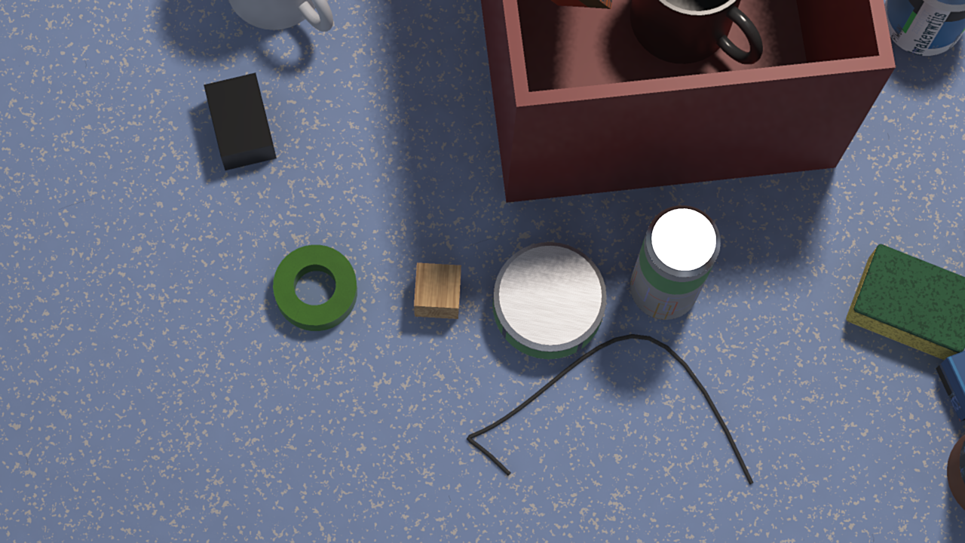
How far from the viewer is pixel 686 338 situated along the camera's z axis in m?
1.583

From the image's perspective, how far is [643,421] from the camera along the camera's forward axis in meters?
1.565

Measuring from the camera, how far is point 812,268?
5.248 feet

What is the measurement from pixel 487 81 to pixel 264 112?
0.179m

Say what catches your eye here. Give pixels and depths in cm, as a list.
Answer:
- cube (437,290): 155.4 cm
- mug (693,29): 156.9 cm

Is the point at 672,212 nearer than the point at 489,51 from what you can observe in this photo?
Yes

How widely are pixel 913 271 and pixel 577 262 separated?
9.99 inches

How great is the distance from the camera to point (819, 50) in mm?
1590

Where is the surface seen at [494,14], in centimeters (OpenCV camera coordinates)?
(0.9, -18.7, 150.8)

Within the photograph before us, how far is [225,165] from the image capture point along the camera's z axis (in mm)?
1599

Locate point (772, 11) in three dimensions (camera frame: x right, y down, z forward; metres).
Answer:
(0.231, -0.207, 1.651)

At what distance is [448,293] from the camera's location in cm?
155.4

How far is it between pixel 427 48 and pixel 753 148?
27.6cm

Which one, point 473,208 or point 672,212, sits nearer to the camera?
point 672,212

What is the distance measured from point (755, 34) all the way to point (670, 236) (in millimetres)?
194

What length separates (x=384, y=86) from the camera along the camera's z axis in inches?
64.22

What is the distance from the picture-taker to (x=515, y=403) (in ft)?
5.140
